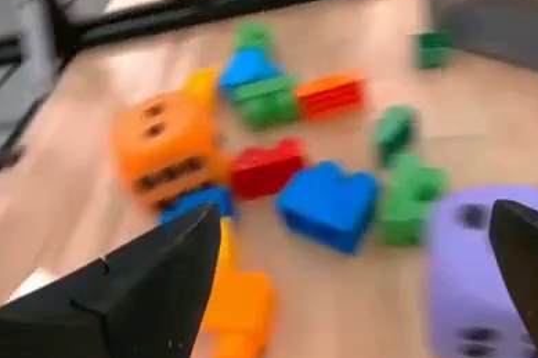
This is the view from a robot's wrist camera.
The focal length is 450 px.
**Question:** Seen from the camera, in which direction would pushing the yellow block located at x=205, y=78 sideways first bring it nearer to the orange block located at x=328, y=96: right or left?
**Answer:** Right.

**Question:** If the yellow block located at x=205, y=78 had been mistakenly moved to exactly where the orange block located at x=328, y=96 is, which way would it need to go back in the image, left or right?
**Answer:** Left.

